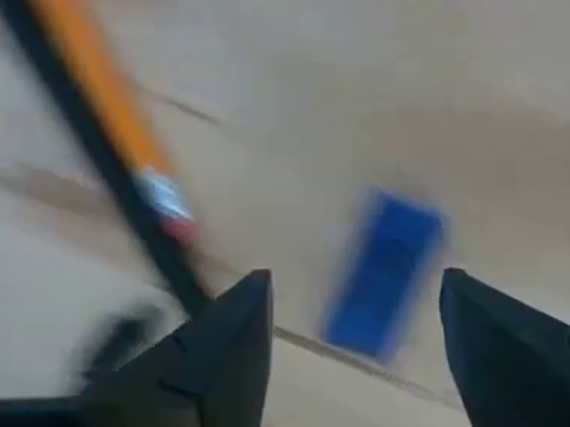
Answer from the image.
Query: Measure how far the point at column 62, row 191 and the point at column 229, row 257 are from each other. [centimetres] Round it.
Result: 6cm
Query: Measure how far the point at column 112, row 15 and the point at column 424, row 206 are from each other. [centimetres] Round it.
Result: 10cm
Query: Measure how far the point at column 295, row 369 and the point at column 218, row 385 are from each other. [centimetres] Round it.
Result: 9cm
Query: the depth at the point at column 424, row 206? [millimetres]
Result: 127mm
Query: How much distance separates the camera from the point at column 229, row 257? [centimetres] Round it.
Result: 15cm
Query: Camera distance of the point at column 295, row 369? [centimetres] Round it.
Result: 15cm
